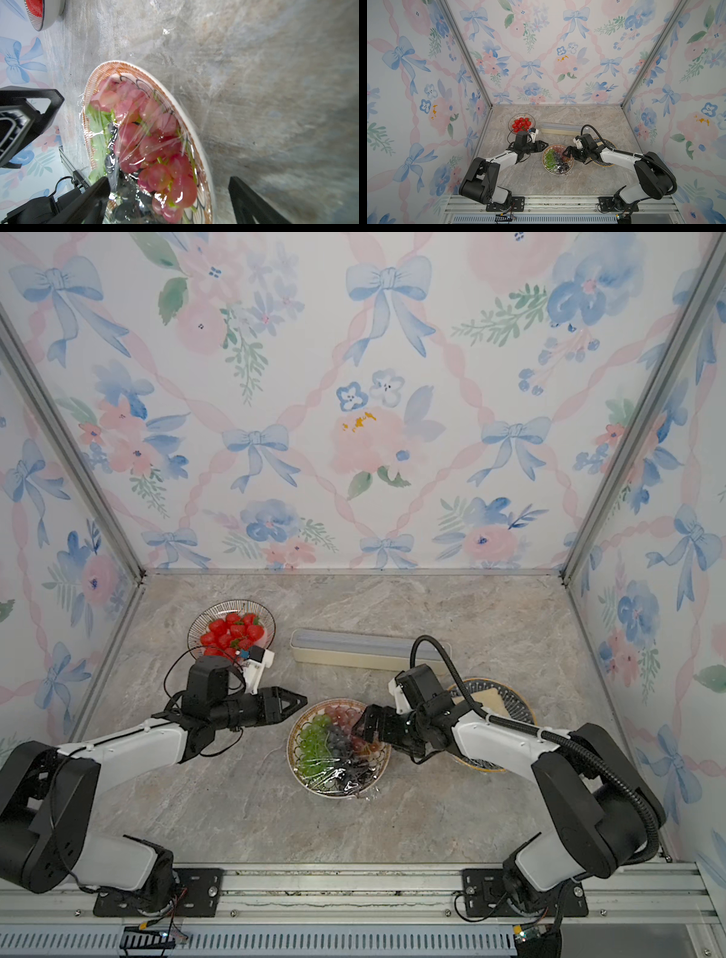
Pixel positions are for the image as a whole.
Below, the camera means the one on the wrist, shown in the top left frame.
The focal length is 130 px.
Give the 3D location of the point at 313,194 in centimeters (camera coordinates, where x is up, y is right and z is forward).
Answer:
(-4.8, 8.7, 7.7)

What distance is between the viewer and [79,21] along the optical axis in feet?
0.74

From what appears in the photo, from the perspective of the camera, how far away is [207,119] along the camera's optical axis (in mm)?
111

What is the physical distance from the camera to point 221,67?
3.81 inches

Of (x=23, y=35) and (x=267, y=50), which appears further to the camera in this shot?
(x=23, y=35)

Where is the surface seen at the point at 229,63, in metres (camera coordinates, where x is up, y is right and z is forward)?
(0.033, 0.043, 0.093)

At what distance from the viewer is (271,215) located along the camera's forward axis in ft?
0.21

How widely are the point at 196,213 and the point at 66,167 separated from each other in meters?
0.65

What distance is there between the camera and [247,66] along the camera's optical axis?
0.09 meters

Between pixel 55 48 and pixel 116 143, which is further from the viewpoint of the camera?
pixel 55 48

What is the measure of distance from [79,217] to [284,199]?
12.5cm

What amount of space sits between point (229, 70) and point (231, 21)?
1.20 inches

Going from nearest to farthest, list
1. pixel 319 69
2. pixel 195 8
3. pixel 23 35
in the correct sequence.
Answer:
1. pixel 319 69
2. pixel 195 8
3. pixel 23 35

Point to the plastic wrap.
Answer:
[148,135]

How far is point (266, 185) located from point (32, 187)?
83.9cm

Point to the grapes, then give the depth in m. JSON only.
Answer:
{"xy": [133, 133], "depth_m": 0.106}

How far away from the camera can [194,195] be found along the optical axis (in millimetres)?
88

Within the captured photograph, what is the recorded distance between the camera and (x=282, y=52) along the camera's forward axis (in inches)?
2.95

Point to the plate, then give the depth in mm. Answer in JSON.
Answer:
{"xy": [108, 66], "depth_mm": 126}

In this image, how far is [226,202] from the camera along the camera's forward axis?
0.373ft
